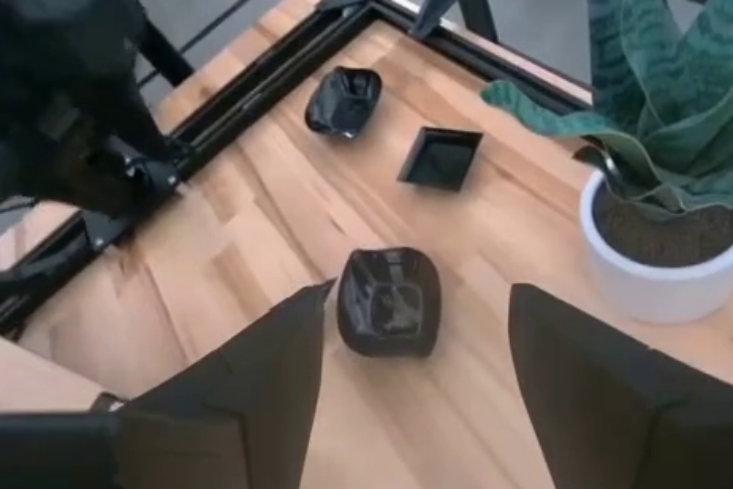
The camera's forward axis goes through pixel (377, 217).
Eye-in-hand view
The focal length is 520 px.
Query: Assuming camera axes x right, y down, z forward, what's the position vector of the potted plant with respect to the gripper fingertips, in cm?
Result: [14.1, -8.1, 13.5]
